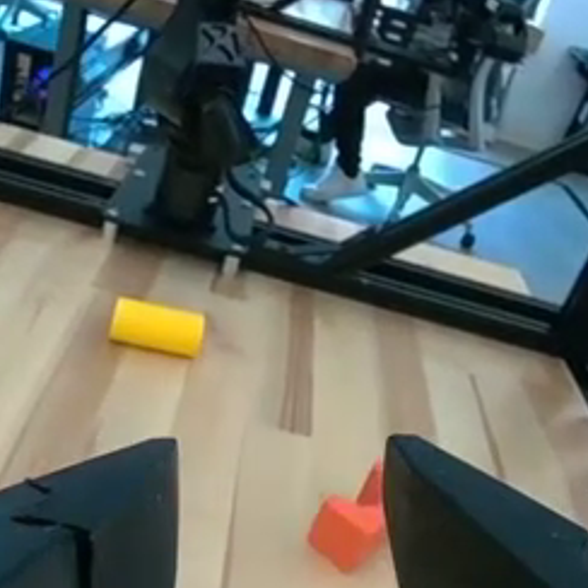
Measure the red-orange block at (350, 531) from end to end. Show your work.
True size ~ 3.4 cm
Edge pixels: (322, 508), (374, 551)
Size in the image = sqrt((374 - 322)**2 + (551 - 508)**2) = 67 px
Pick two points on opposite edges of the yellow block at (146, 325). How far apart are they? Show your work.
True size ~ 6.3 cm
Edge pixels: (112, 318), (204, 338)
Size in the image = sqrt((204 - 112)**2 + (338 - 318)**2) = 94 px
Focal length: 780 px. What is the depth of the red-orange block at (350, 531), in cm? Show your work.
Distance from the camera = focal length * true size / size in the image = 780 * 3.4 / 67 = 39.6 cm
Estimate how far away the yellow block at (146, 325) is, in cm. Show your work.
Distance from the camera = focal length * true size / size in the image = 780 * 6.3 / 94 = 52.3 cm
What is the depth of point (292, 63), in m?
1.829
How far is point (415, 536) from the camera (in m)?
0.092
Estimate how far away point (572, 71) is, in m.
4.361
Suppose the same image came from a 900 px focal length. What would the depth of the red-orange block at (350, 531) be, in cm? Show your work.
Distance from the camera = focal length * true size / size in the image = 900 * 3.4 / 67 = 45.7 cm
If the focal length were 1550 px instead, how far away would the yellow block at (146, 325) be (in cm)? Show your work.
Distance from the camera = focal length * true size / size in the image = 1550 * 6.3 / 94 = 103.9 cm
